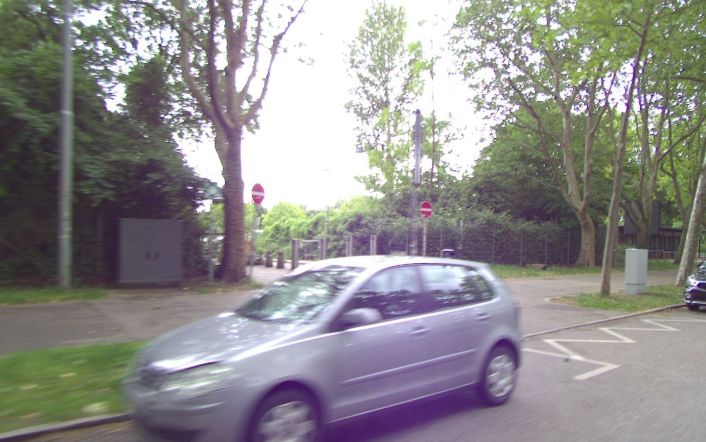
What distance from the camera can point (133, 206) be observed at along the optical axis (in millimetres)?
13454

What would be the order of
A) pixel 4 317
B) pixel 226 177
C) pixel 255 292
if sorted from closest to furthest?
pixel 255 292 < pixel 4 317 < pixel 226 177

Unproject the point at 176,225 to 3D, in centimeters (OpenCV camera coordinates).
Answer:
(-476, 12, 1370)

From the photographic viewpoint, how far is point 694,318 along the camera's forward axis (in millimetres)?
10660

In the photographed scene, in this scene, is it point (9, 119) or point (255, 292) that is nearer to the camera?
point (255, 292)

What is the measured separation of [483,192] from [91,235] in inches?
872

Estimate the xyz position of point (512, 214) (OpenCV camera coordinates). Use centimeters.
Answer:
(899, -33, 2810)

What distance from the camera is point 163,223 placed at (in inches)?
531

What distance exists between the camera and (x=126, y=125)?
16144 millimetres

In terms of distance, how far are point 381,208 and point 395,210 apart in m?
3.61

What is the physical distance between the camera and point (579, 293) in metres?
14.8

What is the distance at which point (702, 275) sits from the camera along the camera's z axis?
41.0ft

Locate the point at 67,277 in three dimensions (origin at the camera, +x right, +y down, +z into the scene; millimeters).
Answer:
(-7111, 1356, 12624)

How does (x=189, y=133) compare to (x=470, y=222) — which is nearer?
(x=470, y=222)

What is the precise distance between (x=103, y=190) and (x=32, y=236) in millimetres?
2371

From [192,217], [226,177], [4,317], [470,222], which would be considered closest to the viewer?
[4,317]

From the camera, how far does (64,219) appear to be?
38.4ft

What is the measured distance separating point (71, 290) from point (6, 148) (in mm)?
3479

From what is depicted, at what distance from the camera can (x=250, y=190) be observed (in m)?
13.8

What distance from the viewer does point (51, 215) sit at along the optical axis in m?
12.5

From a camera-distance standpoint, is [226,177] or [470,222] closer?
[226,177]

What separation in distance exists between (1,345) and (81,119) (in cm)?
894

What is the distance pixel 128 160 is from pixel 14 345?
23.4ft
